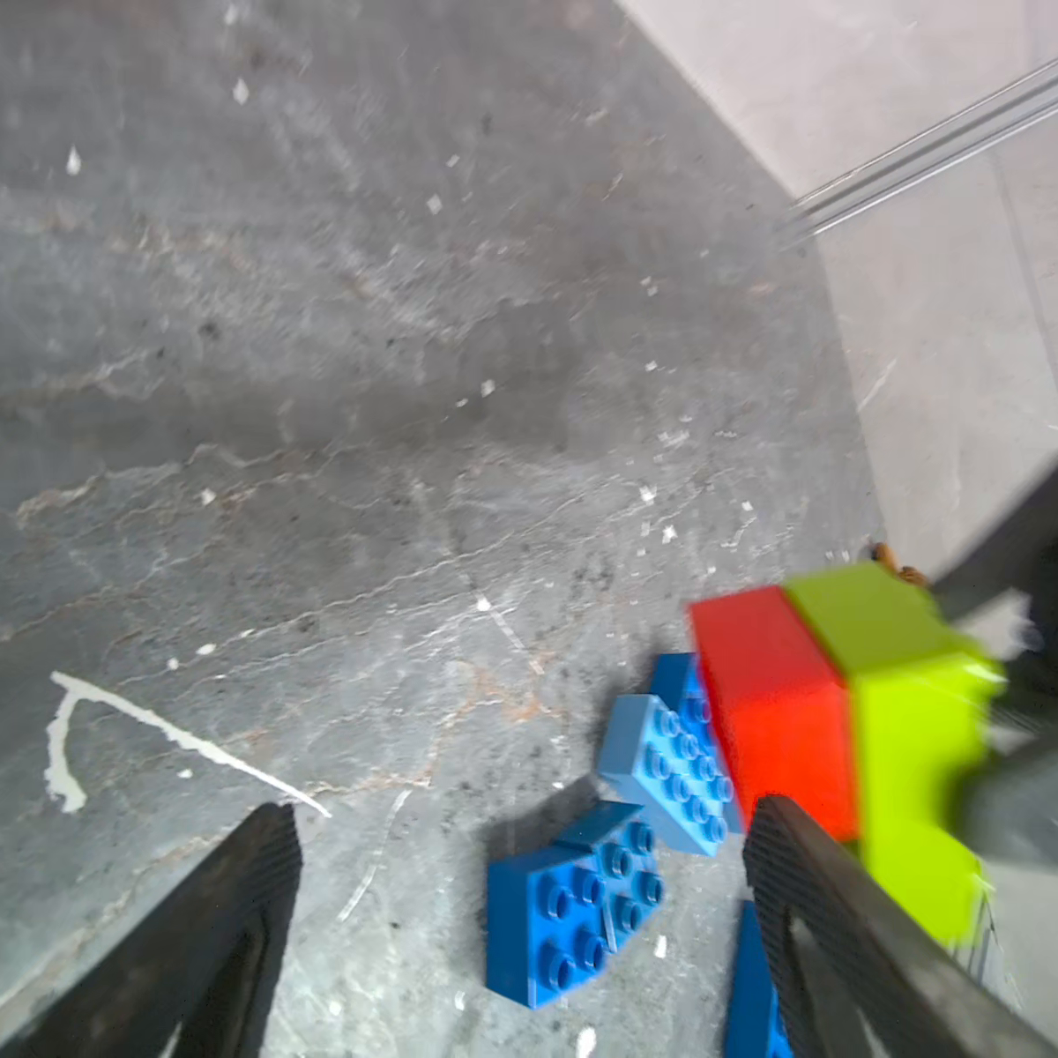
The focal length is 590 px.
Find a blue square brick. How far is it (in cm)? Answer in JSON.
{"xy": [651, 762], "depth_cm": 22.3}
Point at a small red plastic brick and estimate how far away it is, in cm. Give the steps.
Position in the image: (775, 685)
Edge pixels: (716, 734), (848, 704)
Size in pixels = √((848 − 716)² + (734 − 704)²) = 135 px
True size ≈ 2.1 cm
Distance = focal length × true size ÷ size in pixels = 590 × 2.1 ÷ 135 = 9.2 cm
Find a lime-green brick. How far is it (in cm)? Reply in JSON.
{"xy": [922, 677], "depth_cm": 9.3}
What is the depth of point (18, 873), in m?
0.109
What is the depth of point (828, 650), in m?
0.101
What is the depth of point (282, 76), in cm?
19.2
